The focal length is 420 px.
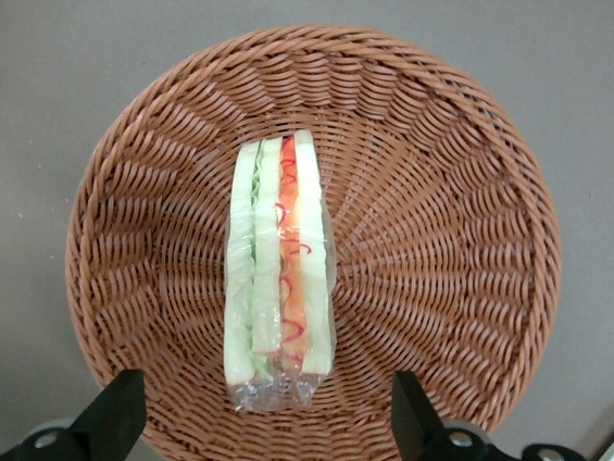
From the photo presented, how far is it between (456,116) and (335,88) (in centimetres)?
7.4

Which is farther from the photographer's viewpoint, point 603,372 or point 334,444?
point 603,372

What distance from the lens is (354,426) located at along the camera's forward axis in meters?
0.295

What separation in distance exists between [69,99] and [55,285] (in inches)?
5.18

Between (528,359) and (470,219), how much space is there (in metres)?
0.094

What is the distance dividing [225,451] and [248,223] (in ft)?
0.533

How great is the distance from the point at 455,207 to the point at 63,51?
0.927 feet

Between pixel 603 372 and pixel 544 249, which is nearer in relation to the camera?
pixel 544 249

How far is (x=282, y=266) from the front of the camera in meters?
0.201

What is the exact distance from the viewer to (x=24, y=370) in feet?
1.019

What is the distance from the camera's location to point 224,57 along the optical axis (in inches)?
9.12

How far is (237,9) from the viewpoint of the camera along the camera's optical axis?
27.9cm

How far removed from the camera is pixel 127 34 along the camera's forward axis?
28.0 cm

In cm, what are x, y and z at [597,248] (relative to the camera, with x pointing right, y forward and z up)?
(20.8, 30.2, -1.3)

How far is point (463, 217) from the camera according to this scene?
0.286 m

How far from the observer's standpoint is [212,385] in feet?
0.980

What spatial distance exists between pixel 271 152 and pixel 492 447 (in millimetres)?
190

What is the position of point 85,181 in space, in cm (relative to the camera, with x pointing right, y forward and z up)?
(-12.7, 24.1, 2.8)

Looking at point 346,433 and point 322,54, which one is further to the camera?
point 346,433

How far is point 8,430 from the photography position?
31.7 centimetres

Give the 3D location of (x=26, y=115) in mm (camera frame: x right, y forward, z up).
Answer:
(-191, 286, 78)

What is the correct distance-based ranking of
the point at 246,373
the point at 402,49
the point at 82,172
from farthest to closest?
the point at 82,172 → the point at 402,49 → the point at 246,373

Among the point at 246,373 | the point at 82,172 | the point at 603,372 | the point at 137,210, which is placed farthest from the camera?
the point at 603,372
